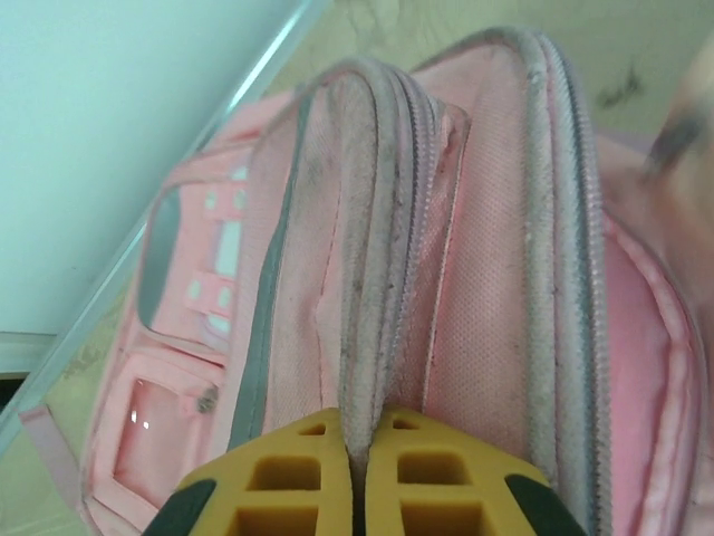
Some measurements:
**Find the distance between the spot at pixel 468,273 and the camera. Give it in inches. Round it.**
3 in.

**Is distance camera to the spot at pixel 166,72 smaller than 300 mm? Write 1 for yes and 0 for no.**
0

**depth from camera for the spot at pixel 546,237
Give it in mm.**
80 mm.

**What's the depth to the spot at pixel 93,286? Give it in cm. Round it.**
48 cm.

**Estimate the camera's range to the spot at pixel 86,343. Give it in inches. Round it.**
18 in.

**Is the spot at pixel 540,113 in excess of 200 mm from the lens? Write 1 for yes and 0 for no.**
0

